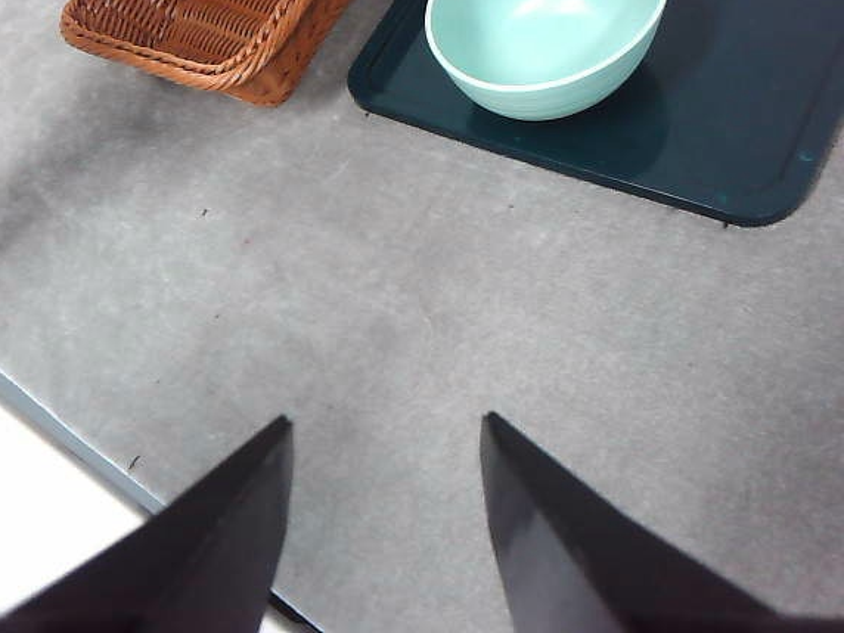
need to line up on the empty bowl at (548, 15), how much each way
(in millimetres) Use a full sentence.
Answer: In the wrist camera view, aligning the jaws with the empty bowl at (548, 15) takes a move of 95 millimeters to the right and 74 millimeters up.
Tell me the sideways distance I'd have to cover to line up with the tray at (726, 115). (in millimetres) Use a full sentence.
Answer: The sideways correction needed to align the end effector with the tray at (726, 115) is 171 millimeters to the right.
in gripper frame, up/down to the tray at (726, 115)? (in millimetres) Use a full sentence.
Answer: On the wrist cam picture, the tray at (726, 115) is away from where the fingers aim, vertically, by 26 millimeters up.
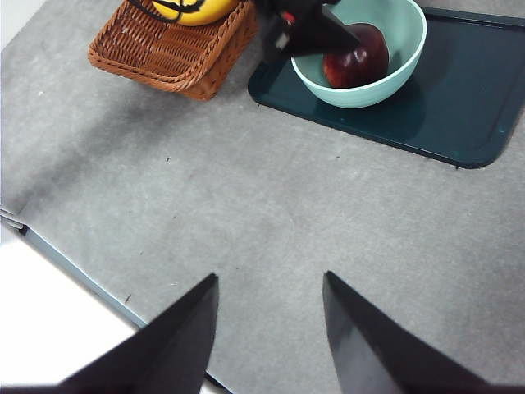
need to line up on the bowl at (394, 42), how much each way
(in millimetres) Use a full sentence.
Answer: In the wrist camera view, aligning the jaws with the bowl at (394, 42) takes a move of 121 millimeters to the right and 81 millimeters up.
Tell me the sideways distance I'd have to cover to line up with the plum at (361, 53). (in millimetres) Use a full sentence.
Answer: The sideways correction needed to align the end effector with the plum at (361, 53) is 81 millimeters to the right.
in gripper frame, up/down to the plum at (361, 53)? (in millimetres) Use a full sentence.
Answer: On the wrist cam picture, the plum at (361, 53) is away from where the fingers aim, vertically, by 71 millimeters up.
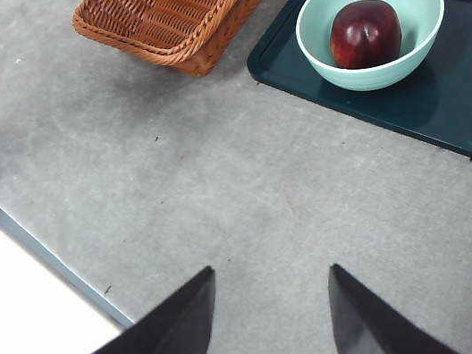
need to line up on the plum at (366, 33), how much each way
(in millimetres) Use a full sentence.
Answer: In the wrist camera view, aligning the jaws with the plum at (366, 33) takes a move of 78 millimeters to the right and 66 millimeters up.
